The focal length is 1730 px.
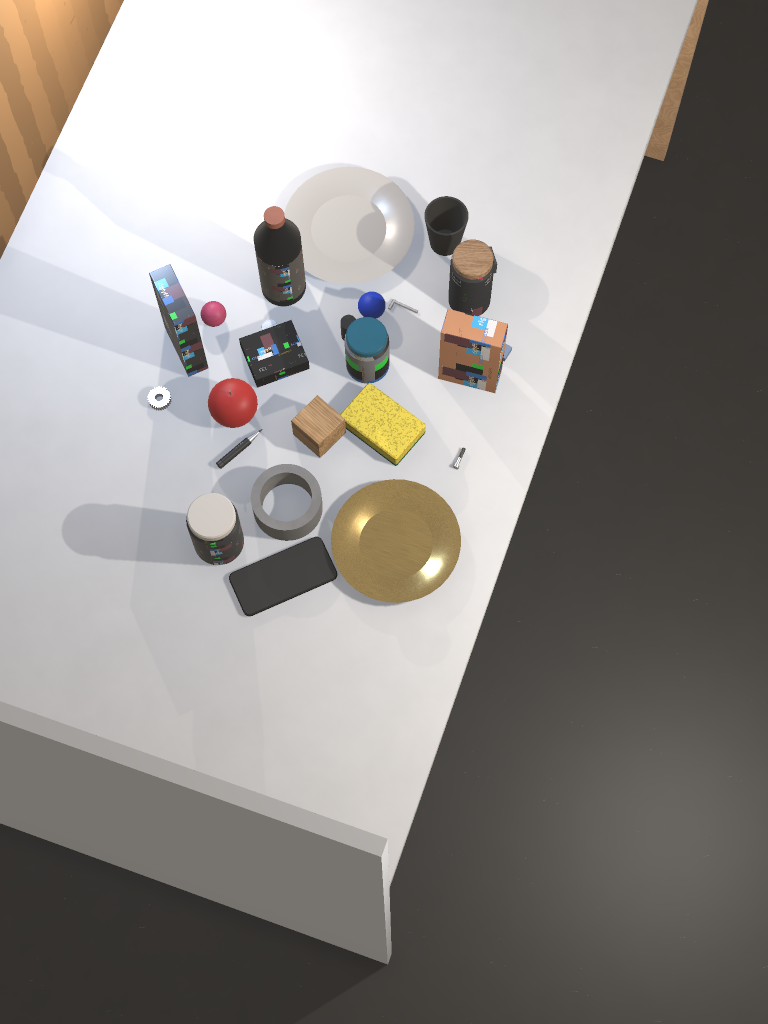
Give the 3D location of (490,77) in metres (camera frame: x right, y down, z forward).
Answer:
(0.173, -0.707, 2.812)

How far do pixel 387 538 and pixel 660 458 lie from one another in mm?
975

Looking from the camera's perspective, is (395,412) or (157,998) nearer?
(395,412)

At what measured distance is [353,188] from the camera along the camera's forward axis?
273.7 cm

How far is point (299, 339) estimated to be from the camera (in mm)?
2627

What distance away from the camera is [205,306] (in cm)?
263.9

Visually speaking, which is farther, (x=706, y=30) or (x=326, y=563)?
(x=706, y=30)

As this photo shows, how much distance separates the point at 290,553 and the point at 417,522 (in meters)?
0.193

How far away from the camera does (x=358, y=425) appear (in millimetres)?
2577

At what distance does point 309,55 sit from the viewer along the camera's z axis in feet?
9.281

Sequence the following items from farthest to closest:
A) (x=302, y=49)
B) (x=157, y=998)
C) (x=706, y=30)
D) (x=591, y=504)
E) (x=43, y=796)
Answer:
1. (x=706, y=30)
2. (x=591, y=504)
3. (x=157, y=998)
4. (x=302, y=49)
5. (x=43, y=796)

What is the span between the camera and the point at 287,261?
2545mm

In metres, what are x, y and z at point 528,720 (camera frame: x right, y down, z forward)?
(0.266, 0.384, 3.182)

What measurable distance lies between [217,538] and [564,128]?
0.908 m

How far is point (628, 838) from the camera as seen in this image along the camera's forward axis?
10.199 feet

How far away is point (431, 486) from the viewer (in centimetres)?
257.7

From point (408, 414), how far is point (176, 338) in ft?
1.184
